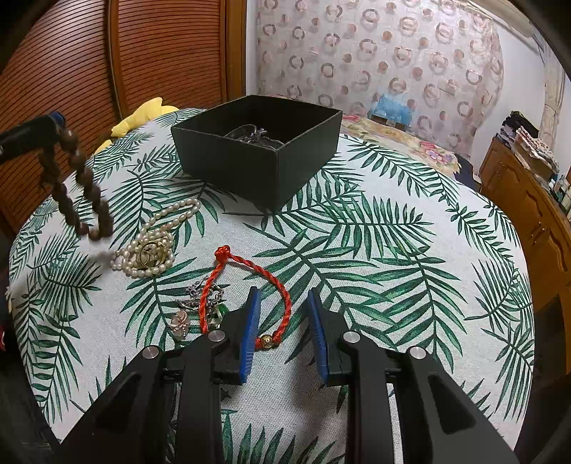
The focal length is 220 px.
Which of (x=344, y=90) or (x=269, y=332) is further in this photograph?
(x=344, y=90)

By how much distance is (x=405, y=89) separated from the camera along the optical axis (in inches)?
51.77

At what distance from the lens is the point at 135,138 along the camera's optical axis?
30.5cm

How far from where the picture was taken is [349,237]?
161 mm

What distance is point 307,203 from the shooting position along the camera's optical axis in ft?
0.604

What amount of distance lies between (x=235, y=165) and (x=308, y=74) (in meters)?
2.093

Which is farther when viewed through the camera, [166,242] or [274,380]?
[166,242]

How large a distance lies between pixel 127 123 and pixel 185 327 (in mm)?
749

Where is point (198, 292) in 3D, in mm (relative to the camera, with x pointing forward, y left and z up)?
(129, 54, -33)

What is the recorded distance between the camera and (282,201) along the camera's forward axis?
17.4 centimetres

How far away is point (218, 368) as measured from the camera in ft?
0.209

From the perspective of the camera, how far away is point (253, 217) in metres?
0.172

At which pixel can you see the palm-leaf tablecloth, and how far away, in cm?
(392, 250), 15.3 cm

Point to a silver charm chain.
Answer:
(192, 303)

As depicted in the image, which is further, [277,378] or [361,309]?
[361,309]

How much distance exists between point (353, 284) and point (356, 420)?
100 mm

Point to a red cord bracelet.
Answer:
(249, 282)

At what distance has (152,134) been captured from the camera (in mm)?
310

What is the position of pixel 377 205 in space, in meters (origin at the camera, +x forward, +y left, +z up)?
(0.186, -0.085, 0.032)

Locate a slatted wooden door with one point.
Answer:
[107,53]

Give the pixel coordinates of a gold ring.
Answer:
[150, 246]

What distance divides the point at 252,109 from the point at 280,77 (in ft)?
6.807
